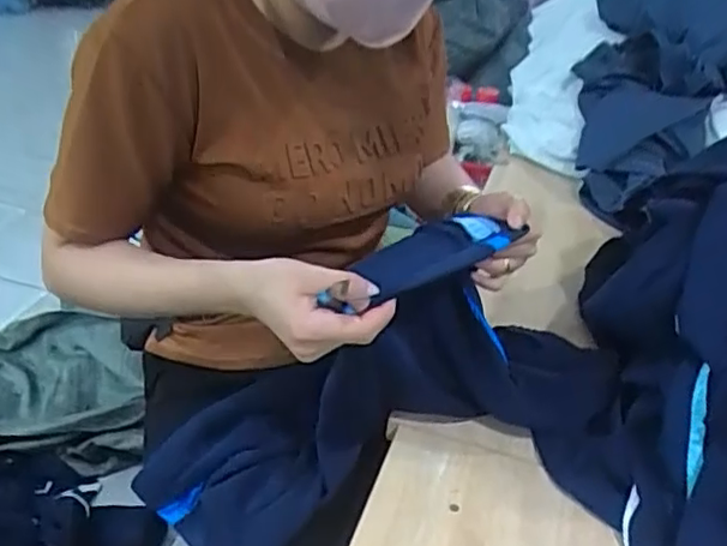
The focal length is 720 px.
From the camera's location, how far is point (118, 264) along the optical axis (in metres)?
0.599

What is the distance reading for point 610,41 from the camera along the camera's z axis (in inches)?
47.68

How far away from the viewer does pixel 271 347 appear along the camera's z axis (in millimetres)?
745

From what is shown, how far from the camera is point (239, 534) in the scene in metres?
0.697

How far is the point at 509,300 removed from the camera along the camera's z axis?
91.1cm

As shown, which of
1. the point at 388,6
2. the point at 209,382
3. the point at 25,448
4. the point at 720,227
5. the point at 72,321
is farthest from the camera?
the point at 72,321

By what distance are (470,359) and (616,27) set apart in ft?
2.834

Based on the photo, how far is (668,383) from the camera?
0.614m

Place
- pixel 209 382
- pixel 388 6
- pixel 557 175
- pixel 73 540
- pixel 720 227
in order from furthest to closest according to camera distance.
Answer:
pixel 73 540
pixel 557 175
pixel 209 382
pixel 720 227
pixel 388 6

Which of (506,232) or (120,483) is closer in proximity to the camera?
(506,232)

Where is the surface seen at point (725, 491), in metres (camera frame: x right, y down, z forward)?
(0.276, 0.167, 0.552)

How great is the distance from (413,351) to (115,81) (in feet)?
1.177

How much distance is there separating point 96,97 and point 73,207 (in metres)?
0.182

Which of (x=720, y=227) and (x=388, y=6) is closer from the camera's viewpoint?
(x=388, y=6)

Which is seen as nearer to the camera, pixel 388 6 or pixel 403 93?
pixel 388 6

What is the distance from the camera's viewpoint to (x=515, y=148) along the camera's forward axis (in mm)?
1192

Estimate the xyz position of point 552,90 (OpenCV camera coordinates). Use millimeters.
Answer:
(327, -316, 1240)

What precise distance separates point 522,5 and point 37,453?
7.163 ft

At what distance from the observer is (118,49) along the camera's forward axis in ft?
1.902

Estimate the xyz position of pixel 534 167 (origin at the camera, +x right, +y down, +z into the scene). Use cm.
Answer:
(28.2, -17.4, 118.3)

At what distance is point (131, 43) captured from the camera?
59.9cm

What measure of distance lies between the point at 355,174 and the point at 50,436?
1119 mm

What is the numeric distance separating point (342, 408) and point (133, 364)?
42.51 inches
